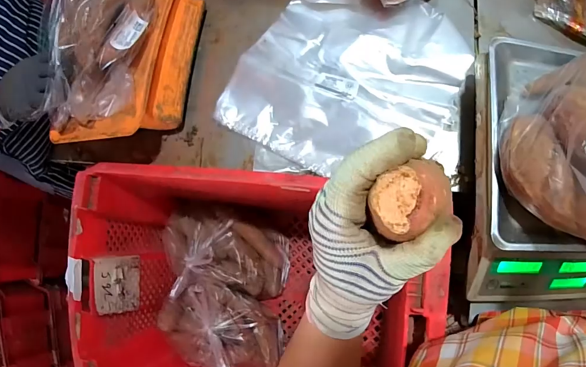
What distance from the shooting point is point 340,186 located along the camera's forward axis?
0.658 feet

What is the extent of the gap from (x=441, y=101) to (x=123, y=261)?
0.625m

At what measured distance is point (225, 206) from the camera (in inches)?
28.45

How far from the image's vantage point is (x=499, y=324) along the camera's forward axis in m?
0.307

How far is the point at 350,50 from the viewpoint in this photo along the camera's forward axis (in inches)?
19.45

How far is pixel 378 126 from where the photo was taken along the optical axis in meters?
0.453

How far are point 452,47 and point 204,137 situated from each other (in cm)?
39.3

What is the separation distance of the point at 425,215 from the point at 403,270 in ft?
0.136

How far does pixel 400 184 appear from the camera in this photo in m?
0.187

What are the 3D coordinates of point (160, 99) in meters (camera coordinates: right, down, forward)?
(-0.201, -0.120, 0.497)

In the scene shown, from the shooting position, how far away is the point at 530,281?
35.9 centimetres

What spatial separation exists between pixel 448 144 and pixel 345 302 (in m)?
0.315

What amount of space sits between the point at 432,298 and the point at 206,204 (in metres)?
0.489

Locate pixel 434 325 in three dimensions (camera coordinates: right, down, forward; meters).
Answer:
(0.166, 0.176, 0.393)

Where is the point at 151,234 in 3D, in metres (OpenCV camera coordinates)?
(-0.329, 0.110, 0.775)

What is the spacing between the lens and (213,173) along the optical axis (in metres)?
0.489

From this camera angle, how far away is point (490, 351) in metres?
0.227
